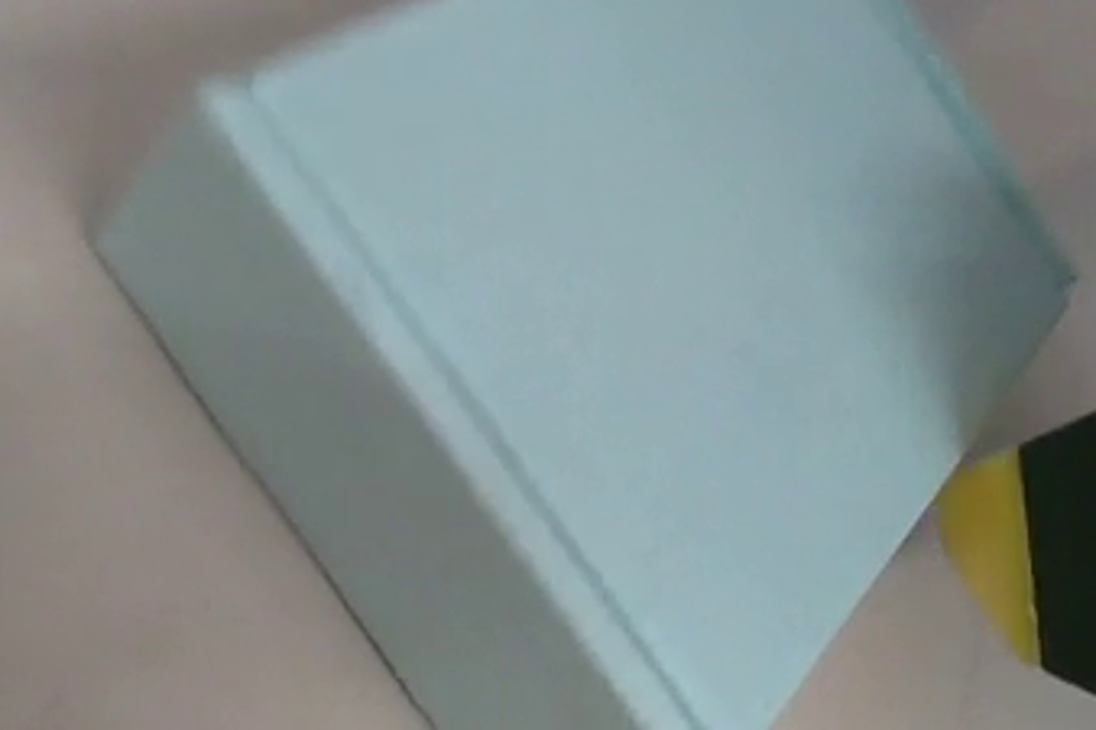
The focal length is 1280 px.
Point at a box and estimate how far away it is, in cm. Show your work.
Pixel: (595, 345)
Opposite edges: (416, 1), (845, 620)
Size in the image = √((845 − 416)² + (620 − 1)²) = 753 px
Physical size ≈ 10.1 cm
Depth = focal length × physical size ÷ size in the image = 1280 × 10.1 ÷ 753 = 17.2 cm
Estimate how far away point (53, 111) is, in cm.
18.1
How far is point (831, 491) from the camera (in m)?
0.180
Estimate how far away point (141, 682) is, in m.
0.162
